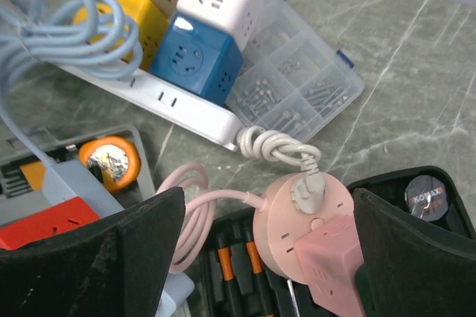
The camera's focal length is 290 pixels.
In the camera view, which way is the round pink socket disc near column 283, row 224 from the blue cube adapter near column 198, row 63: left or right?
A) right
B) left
A
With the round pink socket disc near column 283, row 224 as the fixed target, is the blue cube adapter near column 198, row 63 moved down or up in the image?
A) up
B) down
B
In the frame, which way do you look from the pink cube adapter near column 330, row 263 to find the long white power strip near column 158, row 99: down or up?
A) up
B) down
A
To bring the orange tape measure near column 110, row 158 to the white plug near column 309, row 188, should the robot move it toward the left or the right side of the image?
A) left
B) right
B
